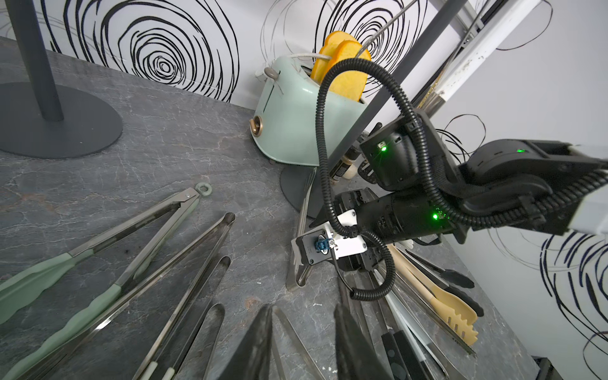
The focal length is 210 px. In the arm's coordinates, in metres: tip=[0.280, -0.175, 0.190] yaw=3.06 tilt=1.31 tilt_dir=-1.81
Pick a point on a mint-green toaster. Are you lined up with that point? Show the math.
Mint-green toaster: at (281, 124)
Where the gripper would land if lowered straight down: (207, 373)
Offset right in the image ~ 0.011 m
Offset up in the image ~ 0.325 m
Image right, in the arm's axes = (cos(yaw), sin(yaw)) = (cos(3.06), sin(3.06)) = (-0.997, 0.082)
Image up, in the arm's axes = (-sin(yaw), cos(yaw)) = (-0.082, -0.997)
Move = offset right * image right + offset up * image up = 0.011 * (-0.997, 0.082) + 0.325 * (-0.082, -0.997) = (-0.038, -0.323) m
Goal = tip + move = (0.280, -0.175) + (-0.038, -0.323) = (0.242, -0.498) m
Length of the move = sqrt((-0.038)**2 + (-0.323)**2) = 0.325 m
Lined up (within 0.02 m)? 0.325 >= 0.02, so no
